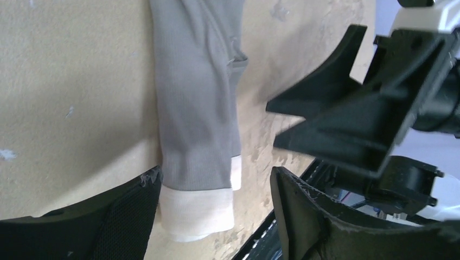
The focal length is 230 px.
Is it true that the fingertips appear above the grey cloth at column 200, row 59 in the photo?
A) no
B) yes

A) no

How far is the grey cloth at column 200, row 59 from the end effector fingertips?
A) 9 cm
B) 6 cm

A) 9 cm

